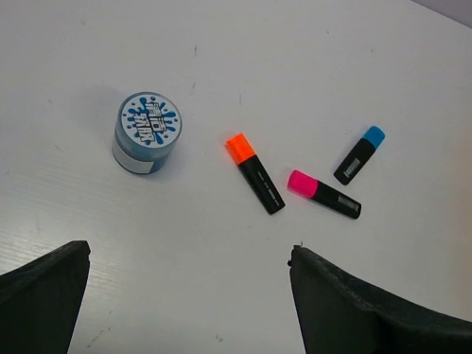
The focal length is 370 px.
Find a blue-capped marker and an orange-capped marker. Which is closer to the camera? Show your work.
Blue-capped marker: pixel (365, 148), depth ~ 50.6 cm
Orange-capped marker: pixel (241, 150), depth ~ 44.3 cm
Comparison: 44.3 < 50.6
Answer: orange-capped marker
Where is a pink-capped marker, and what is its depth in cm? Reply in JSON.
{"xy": [302, 184], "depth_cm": 45.8}
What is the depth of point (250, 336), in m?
0.41
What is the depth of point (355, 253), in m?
0.47
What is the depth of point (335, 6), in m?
0.58
